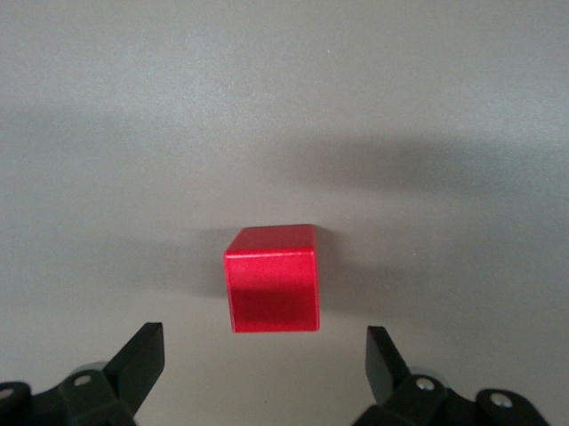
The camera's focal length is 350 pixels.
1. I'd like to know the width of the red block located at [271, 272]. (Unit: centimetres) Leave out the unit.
5.0
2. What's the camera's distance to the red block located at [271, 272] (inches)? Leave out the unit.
7.4
